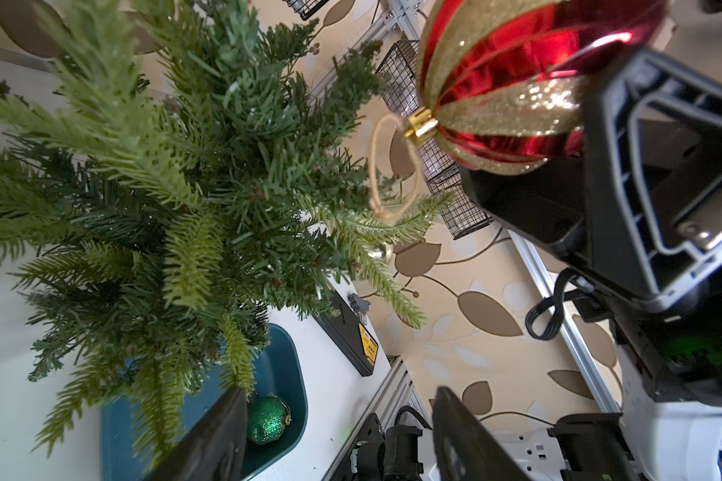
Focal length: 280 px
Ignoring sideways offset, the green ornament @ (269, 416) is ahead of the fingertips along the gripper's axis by 7.0 inches.
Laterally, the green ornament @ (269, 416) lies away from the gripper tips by 3.9 inches to the left.
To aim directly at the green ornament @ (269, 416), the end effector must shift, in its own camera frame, down.
